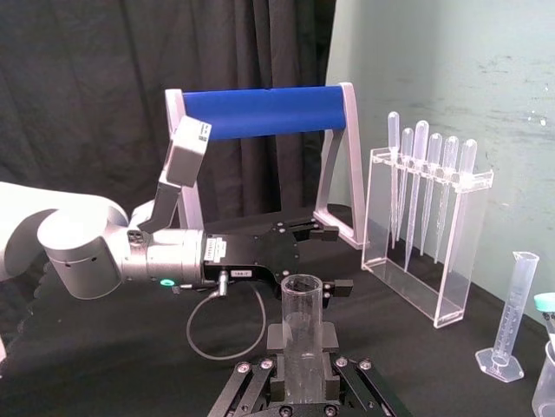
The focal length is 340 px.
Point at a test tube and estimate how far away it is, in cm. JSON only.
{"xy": [309, 347], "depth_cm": 14.6}
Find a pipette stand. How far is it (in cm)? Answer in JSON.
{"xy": [442, 303], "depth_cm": 40.5}
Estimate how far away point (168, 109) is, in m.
0.457
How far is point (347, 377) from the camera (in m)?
0.140
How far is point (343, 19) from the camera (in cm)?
117.9
